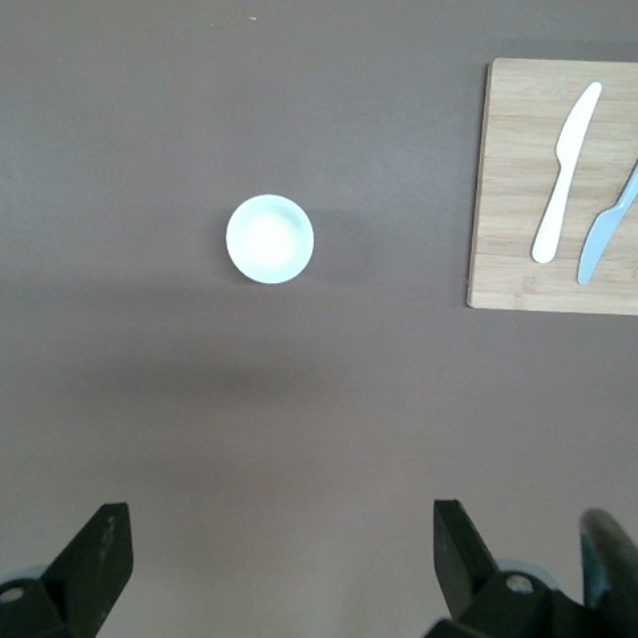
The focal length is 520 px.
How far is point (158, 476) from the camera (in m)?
0.571
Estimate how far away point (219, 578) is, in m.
0.593
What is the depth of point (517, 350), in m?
0.540
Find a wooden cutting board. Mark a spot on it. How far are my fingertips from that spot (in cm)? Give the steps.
Where the fingertips would meet: at (281, 508), depth: about 16.4 cm
Wooden cutting board: at (605, 186), depth: about 49.4 cm
Ahead = object depth - fingertip depth = 49.4 - 16.4 = 33.0 cm
Right of the fingertips: about 29.2 cm
Down from the fingertips: about -19.0 cm
Distance = sqrt(ahead^2 + right^2 + down^2) = sqrt(33.0^2 + 29.2^2 + (-19.0)^2) = 48.0 cm
